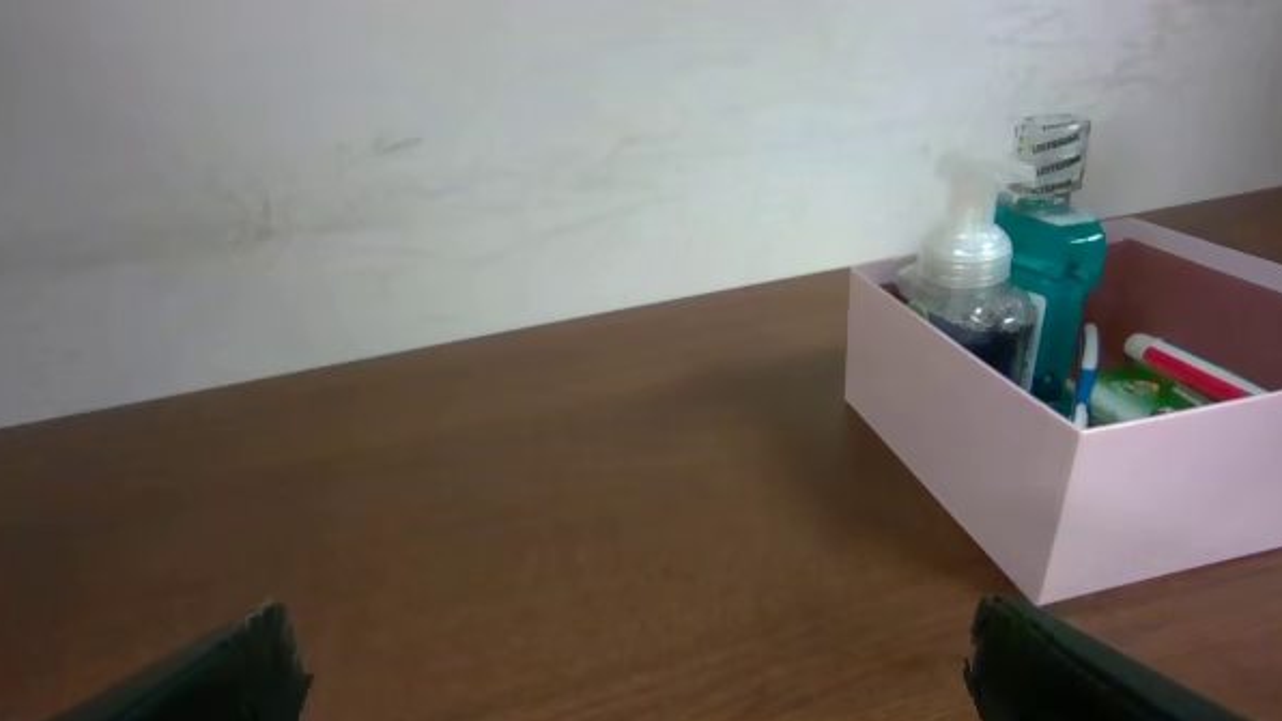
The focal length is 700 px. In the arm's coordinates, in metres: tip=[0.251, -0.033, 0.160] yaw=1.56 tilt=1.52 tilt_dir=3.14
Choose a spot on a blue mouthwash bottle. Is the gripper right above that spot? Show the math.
Blue mouthwash bottle: at (1055, 233)
Going straight down, the gripper lands: below the picture
Gap right in the picture ≈ 0.195 m
Gap up in the picture ≈ 0.265 m
Picture right, in the arm's axes = (cos(yaw), sin(yaw)) = (cos(1.56), sin(1.56)) = (0.011, 1.000)
Picture up, in the arm's axes = (-sin(yaw), cos(yaw)) = (-1.000, 0.011)
Move = gap right × picture right + gap up × picture up = 0.195 × (0.011, 1.000) + 0.265 × (-1.000, 0.011) = (-0.263, 0.198) m
New position = tip + move = (0.251, -0.033) + (-0.263, 0.198) = (-0.012, 0.165) m
Distance to move = √((-0.263)² + 0.198²) = 0.329 m
Lined up (within 0.02 m)? 0.329 ≥ 0.02, so no
